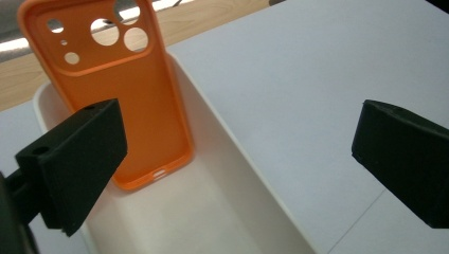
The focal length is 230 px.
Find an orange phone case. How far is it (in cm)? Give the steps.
Location: (119, 90)
Endpoints: (66, 104), (164, 49)
Size in the image = √((164 − 66)² + (104 − 49)²) = 112 px
Actual size ≈ 7.5 cm
Depth = focal length × actual size / size in the image = 230 × 7.5 / 112 = 15.4 cm
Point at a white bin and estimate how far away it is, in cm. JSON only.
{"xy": [222, 159], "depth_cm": 17.4}
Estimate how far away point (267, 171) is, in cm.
23.7
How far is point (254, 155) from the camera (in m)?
0.245
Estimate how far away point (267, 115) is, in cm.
27.3
